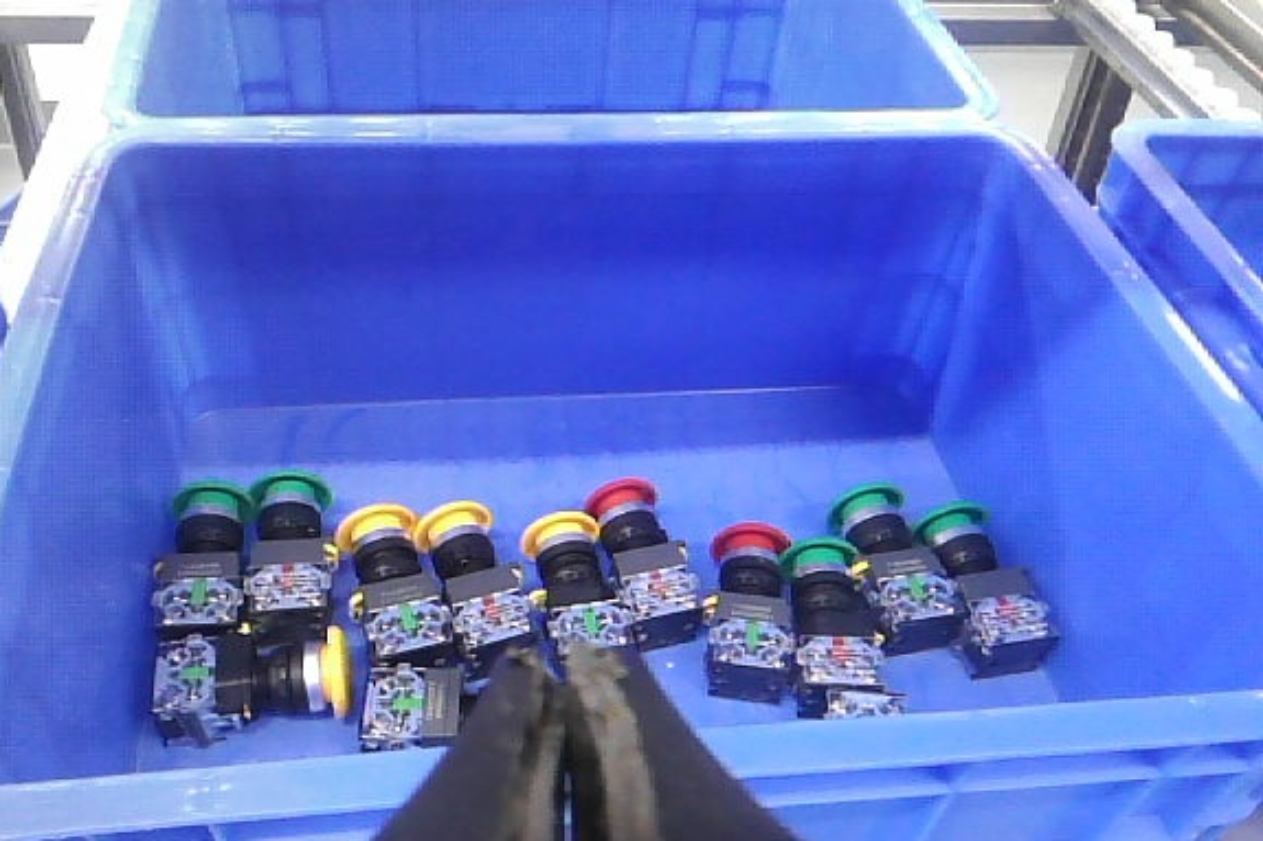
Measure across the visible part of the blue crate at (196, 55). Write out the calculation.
Physical size ≈ 42.5 cm
Opposite edges: (119, 60), (965, 56)
Size in pixels = sqrt((965 - 119)^2 + (60 - 56)^2) = 846 px
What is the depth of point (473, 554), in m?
0.47
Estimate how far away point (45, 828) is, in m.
0.26
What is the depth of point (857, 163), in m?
0.51
